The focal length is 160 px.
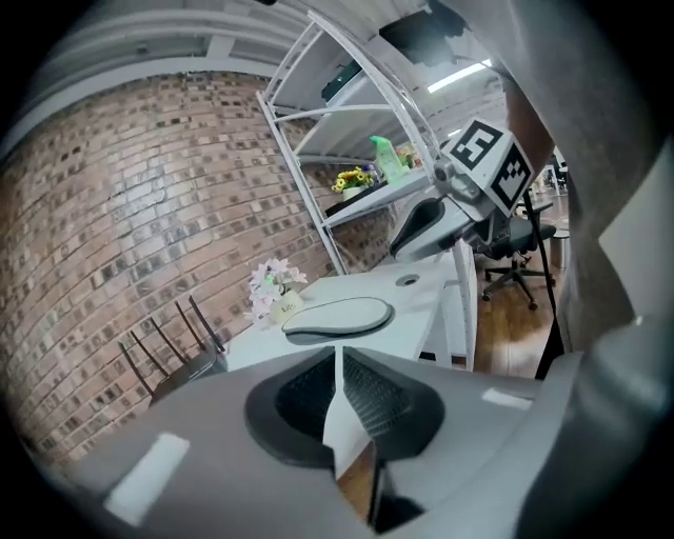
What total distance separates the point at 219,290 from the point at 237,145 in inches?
27.62

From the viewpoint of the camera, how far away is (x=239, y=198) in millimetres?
605

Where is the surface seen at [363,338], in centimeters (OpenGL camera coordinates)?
(5.1, -12.8, -27.1)

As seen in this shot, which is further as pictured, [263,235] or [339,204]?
[339,204]

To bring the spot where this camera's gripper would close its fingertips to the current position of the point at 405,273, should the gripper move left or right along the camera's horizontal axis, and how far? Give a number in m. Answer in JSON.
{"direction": "right", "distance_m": 0.195}

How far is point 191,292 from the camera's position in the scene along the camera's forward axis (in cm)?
45.5

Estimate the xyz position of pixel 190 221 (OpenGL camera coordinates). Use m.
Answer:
(-0.560, 0.180, -0.470)

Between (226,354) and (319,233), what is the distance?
0.67m

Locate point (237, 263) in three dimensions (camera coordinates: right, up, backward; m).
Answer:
(-0.396, 0.019, -0.580)

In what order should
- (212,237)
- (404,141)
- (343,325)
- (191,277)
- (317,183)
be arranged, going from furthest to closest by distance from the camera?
1. (404,141)
2. (317,183)
3. (212,237)
4. (191,277)
5. (343,325)

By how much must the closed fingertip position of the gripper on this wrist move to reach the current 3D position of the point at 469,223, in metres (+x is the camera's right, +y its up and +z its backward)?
(0.133, 0.101, -0.025)

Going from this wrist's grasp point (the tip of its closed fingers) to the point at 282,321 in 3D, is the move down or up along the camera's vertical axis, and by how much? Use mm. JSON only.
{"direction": "down", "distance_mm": 121}

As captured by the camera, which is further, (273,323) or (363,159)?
(363,159)

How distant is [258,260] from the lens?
638mm

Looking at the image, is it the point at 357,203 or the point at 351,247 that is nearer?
the point at 357,203

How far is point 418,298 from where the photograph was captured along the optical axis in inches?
11.92

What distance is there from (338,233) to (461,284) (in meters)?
0.71

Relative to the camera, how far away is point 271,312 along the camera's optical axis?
18.96 inches

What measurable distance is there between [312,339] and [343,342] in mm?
75

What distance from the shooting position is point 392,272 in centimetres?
49.2

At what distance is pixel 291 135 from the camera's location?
2.689 feet

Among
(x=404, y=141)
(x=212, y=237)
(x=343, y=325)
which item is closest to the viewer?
(x=343, y=325)

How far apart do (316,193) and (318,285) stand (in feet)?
1.83

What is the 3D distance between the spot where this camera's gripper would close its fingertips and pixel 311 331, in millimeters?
227

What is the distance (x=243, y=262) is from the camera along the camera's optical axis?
0.60 metres

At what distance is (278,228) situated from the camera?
0.71m

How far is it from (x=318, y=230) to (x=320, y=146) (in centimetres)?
50.6
